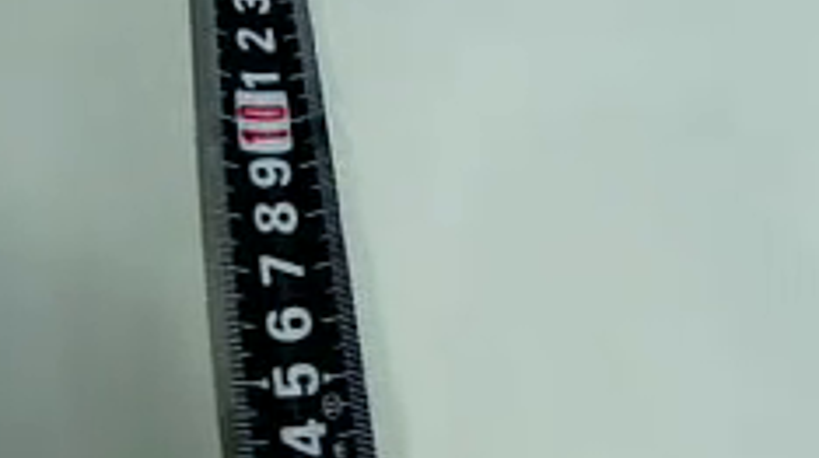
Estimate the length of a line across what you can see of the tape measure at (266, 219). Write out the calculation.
True size: about 2.4 cm
Edges: (204, 227), (336, 211)
Apparent size = sqrt((336 - 204)^2 + (227 - 211)^2) = 133 px
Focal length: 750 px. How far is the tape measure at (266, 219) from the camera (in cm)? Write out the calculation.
Depth = focal length * true size / apparent size = 750 * 2.4 / 133 = 13.5 cm
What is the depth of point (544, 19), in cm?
15.5
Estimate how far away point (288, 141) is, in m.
0.138
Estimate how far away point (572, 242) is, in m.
0.141
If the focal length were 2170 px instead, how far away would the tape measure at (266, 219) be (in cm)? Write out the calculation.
Depth = focal length * true size / apparent size = 2170 * 2.4 / 133 = 39.2 cm
